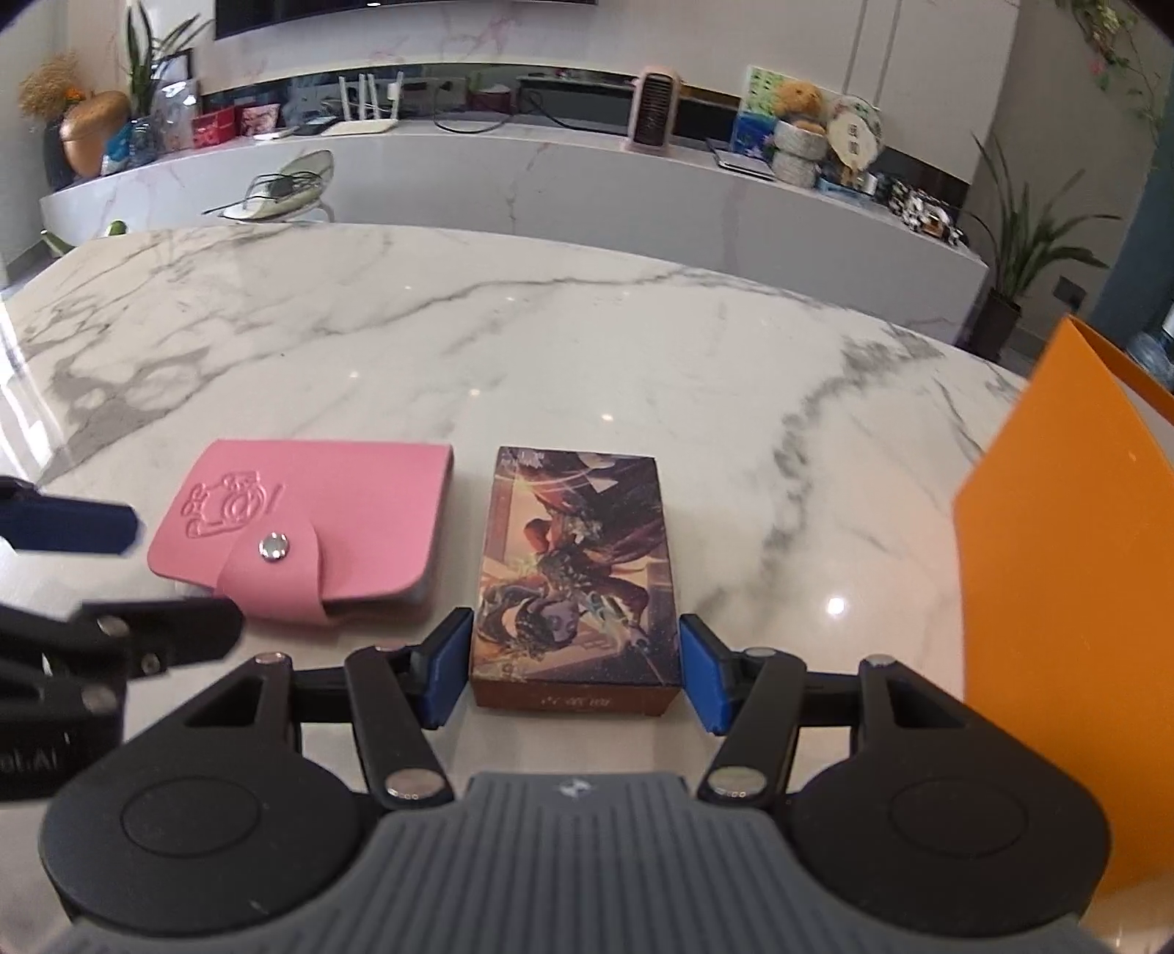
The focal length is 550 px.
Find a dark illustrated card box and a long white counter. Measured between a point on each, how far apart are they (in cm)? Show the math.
Dark illustrated card box: pixel (575, 580), depth ≈ 13.8 cm
Long white counter: pixel (588, 177), depth ≈ 118.0 cm
Difference across the image ≈ 79.6 cm
Depth difference = 118.0 - 13.8 = 104.2 cm
Total distance = √(difference across the image² + depth difference²) = √(79.6² + 104.2²) = 131.1 cm
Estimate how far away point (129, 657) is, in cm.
7.9
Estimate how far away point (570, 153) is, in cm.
114.2
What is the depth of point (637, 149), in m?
1.133
